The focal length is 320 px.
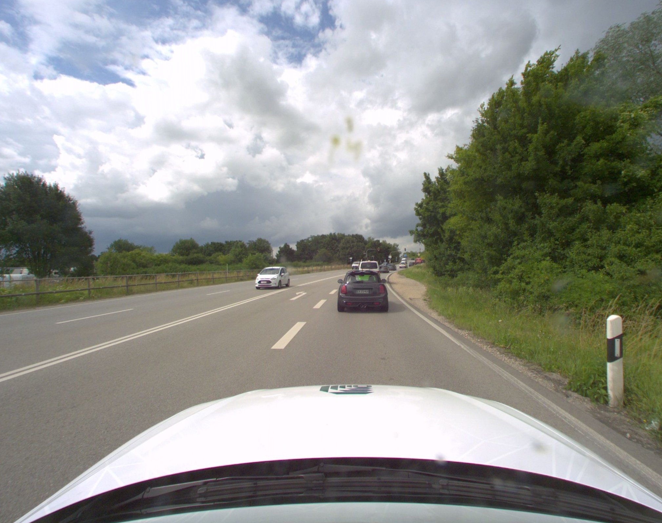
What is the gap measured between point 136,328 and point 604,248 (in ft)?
43.3

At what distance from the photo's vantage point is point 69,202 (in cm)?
3859

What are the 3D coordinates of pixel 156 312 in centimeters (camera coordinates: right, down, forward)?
(-630, 182, 1169)

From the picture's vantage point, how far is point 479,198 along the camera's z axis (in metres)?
17.4

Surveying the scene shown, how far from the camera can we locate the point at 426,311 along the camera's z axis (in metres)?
10.9

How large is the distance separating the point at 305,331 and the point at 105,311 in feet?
29.8

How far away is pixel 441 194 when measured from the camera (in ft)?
78.8

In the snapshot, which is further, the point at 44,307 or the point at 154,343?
the point at 44,307

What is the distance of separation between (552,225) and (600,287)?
334 centimetres

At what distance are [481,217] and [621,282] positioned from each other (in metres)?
7.26

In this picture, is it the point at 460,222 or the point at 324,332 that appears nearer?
the point at 324,332

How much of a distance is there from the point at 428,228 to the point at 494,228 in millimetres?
12848

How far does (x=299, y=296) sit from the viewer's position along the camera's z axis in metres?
16.5

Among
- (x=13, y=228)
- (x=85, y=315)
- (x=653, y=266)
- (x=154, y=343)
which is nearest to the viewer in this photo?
(x=154, y=343)

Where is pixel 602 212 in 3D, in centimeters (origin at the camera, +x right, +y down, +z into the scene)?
(869, -153, 987)

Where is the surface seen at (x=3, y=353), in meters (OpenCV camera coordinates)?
(-6.09, 1.71, 6.12)

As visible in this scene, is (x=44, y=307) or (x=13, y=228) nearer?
(x=44, y=307)

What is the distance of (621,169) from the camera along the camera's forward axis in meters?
9.22

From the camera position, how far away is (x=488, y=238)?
11.9 meters

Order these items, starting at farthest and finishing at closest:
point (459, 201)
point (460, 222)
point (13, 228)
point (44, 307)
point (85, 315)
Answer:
point (13, 228) > point (459, 201) > point (460, 222) > point (44, 307) > point (85, 315)

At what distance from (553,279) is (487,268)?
15.8 ft

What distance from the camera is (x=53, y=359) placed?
18.3ft

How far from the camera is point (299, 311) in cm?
1113
